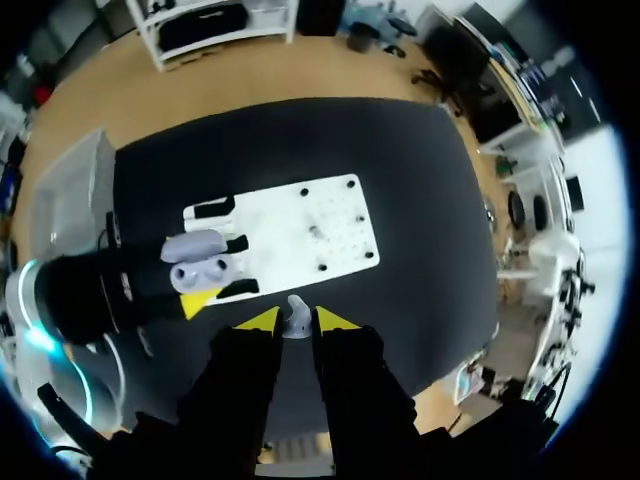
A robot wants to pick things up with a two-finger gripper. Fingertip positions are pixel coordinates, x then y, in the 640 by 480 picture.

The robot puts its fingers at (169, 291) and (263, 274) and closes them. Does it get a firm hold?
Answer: Yes

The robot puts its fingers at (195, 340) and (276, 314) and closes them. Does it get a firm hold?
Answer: No

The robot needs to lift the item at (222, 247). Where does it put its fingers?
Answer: [[199, 222], [220, 314]]

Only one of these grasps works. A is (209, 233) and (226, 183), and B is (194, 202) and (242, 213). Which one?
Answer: B

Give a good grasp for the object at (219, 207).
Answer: [[215, 199], [219, 225]]

